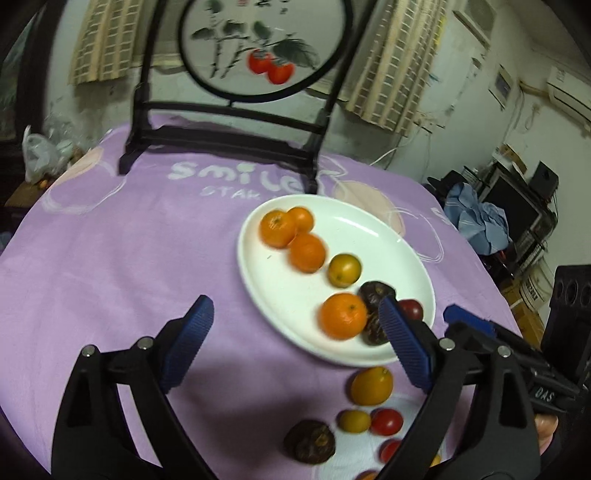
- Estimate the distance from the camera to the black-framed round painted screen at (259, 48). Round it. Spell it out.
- Twenty-six centimetres
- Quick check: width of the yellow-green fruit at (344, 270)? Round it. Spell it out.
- Four centimetres
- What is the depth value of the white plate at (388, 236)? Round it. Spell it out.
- Thirty-four centimetres
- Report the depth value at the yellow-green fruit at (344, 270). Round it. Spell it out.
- Twenty-four centimetres
